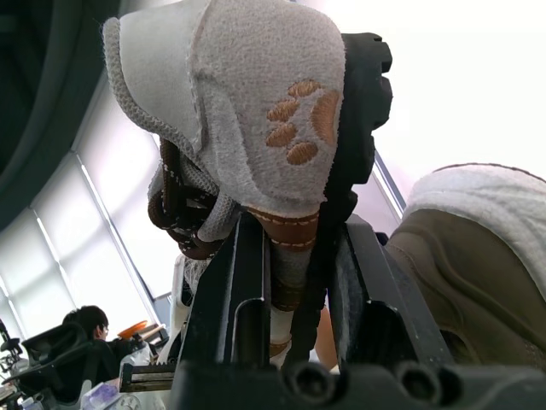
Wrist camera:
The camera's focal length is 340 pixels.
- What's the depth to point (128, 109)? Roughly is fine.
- 7 centimetres
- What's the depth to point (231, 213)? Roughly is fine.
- 9 centimetres
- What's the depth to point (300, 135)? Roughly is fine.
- 6 centimetres
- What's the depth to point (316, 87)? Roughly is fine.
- 6 centimetres
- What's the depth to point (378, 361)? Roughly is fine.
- 7 centimetres
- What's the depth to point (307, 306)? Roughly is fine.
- 9 centimetres
